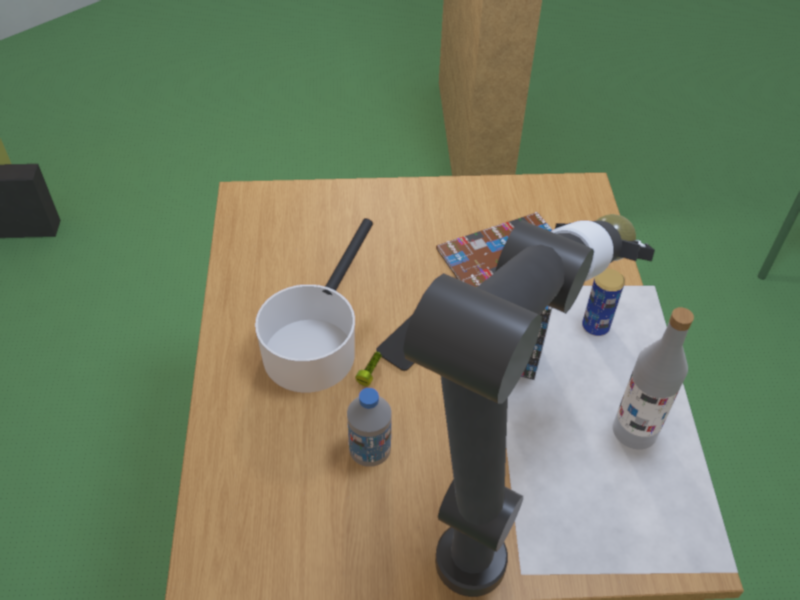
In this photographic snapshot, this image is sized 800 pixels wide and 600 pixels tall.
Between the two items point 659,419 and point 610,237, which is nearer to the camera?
point 610,237

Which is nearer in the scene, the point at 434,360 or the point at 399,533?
the point at 434,360

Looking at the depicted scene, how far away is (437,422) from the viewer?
1.425m

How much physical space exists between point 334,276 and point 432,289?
833 mm

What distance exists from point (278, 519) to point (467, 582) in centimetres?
30.9

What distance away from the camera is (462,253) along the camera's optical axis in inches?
65.91

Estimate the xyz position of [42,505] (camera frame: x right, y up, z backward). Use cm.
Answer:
(-94.9, -54.5, -222.9)

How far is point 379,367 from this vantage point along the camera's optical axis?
150.0 centimetres

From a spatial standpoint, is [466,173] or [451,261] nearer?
[451,261]

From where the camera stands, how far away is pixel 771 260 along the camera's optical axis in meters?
2.737

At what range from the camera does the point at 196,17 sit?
3.830 meters

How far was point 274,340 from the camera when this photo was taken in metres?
1.531

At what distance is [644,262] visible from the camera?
285.2 cm

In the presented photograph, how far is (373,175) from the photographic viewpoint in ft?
10.258

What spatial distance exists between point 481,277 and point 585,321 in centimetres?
21.9

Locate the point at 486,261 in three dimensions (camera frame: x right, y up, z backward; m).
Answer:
(0.171, 0.076, -1.661)

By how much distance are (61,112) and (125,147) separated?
36.9cm
